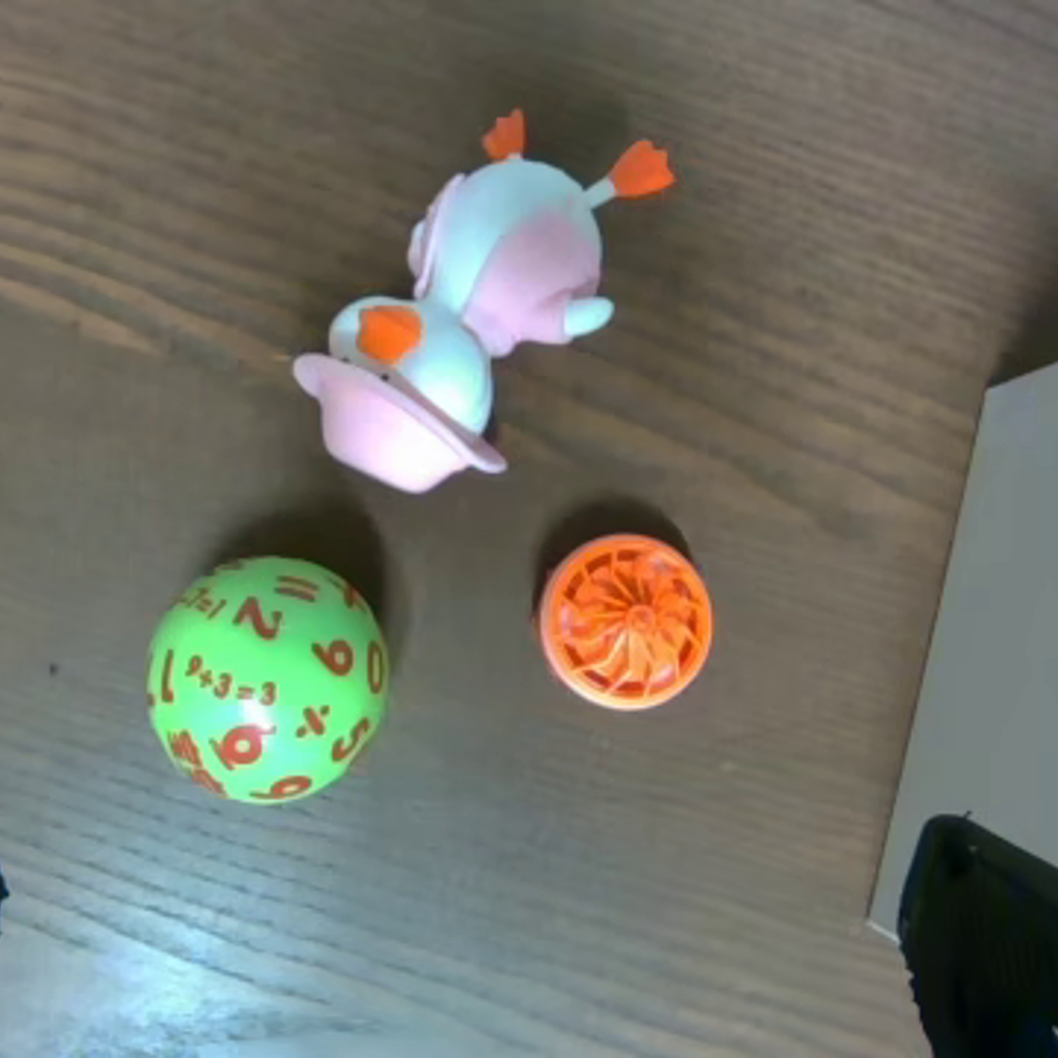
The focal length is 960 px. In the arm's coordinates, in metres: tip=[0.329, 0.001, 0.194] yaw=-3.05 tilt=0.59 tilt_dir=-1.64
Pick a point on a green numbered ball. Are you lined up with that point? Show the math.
Green numbered ball: pixel (265, 674)
Going straight down, the gripper lands at: (365, 736)
Gap right in the image ≈ -0.025 m
Gap up in the image ≈ 0.015 m
Image right, in the arm's axes = (cos(yaw), sin(yaw)) = (cos(-3.05), sin(-3.05)) = (-0.996, -0.091)
Image up, in the arm's axes = (-sin(yaw), cos(yaw)) = (0.091, -0.996)
Move = gap right × image right + gap up × image up = -0.025 × (-0.996, -0.091) + 0.015 × (0.091, -0.996) = (0.026, -0.013) m
New position = tip + move = (0.329, 0.001) + (0.026, -0.013) = (0.355, -0.012) m
Length of the move = √(0.026² + (-0.013)²) = 0.029 m
Lined up (within 0.02 m)? 0.029 ≥ 0.02, so no
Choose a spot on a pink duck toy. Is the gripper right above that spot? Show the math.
Pink duck toy: pixel (506, 239)
Going straight down, the gripper lands at: (365, 736)
Gap right in the image ≈ 0.037 m
Gap up in the image ≈ 0.136 m
Image right, in the arm's axes = (cos(yaw), sin(yaw)) = (cos(-3.05), sin(-3.05)) = (-0.996, -0.091)
Image up, in the arm's axes = (-sin(yaw), cos(yaw)) = (0.091, -0.996)
Move = gap right × image right + gap up × image up = 0.037 × (-0.996, -0.091) + 0.136 × (0.091, -0.996) = (-0.024, -0.139) m
New position = tip + move = (0.329, 0.001) + (-0.024, -0.139) = (0.305, -0.138) m
Length of the move = √((-0.024)² + (-0.139)²) = 0.141 m
Lined up (within 0.02 m)? 0.141 ≥ 0.02, so no
